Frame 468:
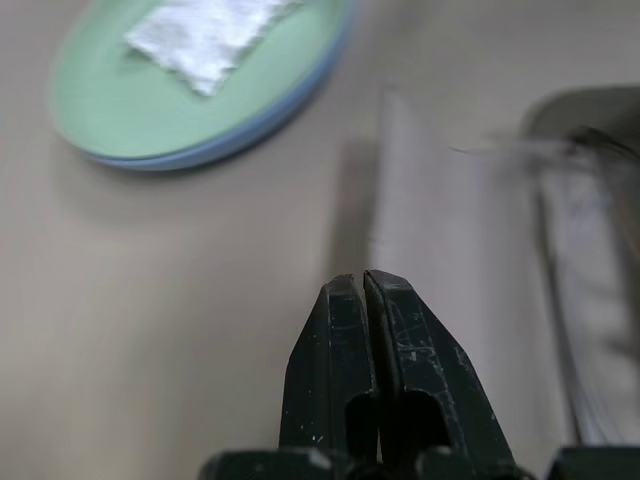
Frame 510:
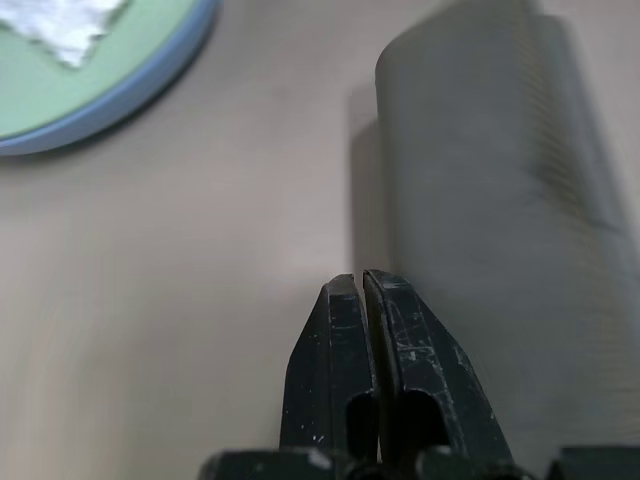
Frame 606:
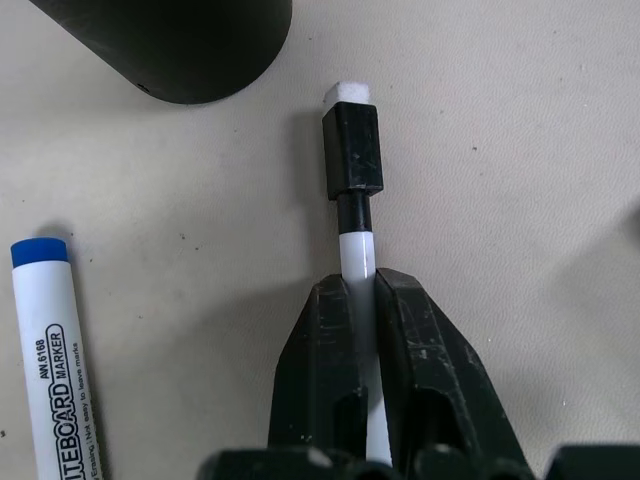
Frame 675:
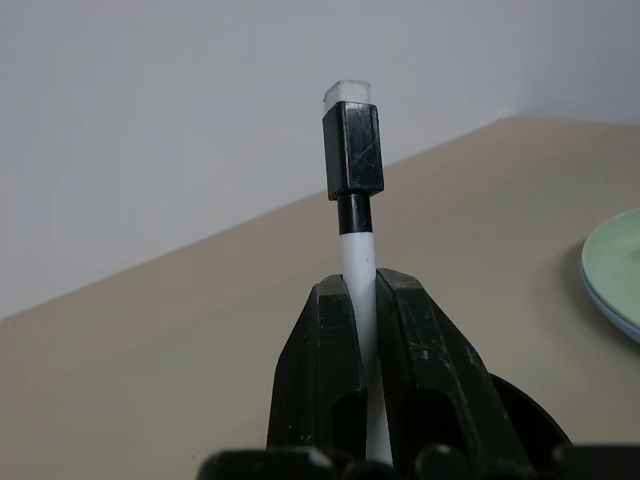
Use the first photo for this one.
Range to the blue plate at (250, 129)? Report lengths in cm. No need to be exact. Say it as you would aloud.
Twenty-one centimetres
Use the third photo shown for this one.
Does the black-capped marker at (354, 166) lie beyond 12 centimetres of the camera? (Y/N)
N
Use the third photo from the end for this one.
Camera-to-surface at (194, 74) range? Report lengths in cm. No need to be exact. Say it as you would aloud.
Twenty-two centimetres
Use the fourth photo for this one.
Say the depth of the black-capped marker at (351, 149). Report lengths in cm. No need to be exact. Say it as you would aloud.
Nine centimetres
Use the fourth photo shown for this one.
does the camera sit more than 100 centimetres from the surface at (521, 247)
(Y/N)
N
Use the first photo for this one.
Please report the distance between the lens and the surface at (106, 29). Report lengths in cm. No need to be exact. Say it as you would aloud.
Twenty-nine centimetres
